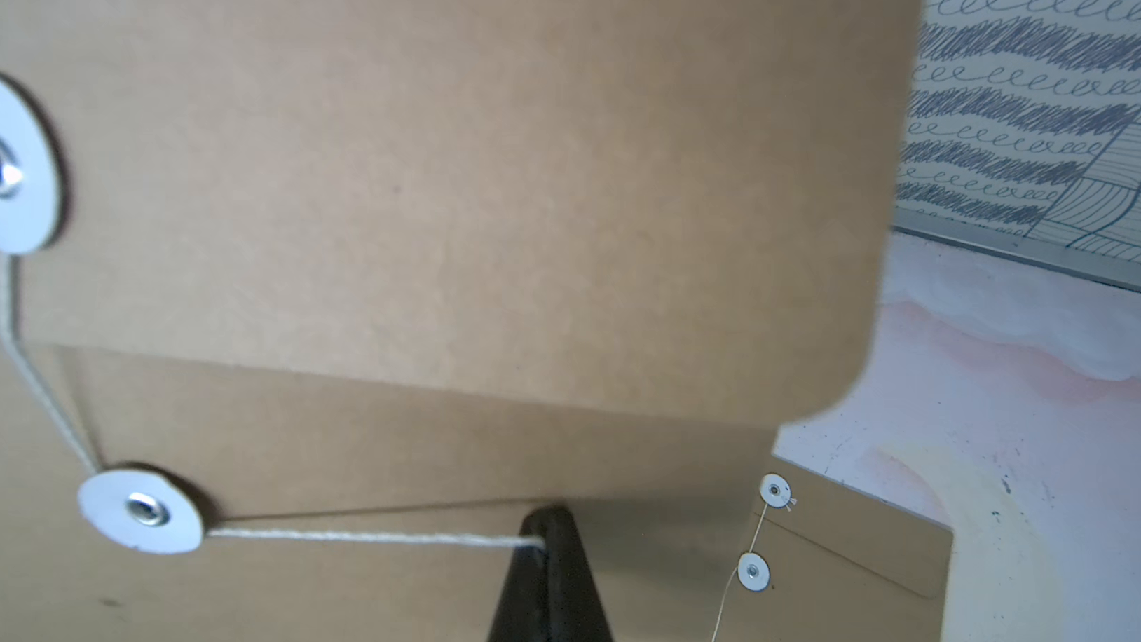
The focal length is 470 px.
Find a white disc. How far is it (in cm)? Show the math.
Position in the image: (133, 503)
Endpoints: (79, 490), (203, 529)
Apparent size = sqrt((203 - 79)^2 + (529 - 490)^2) = 130 px
Real size: about 2.5 cm
Distance from the camera = focal length * real size / apparent size = 470 * 2.5 / 130 = 9.0 cm
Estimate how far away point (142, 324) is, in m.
0.07
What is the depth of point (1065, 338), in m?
0.39
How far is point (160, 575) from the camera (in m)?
0.11
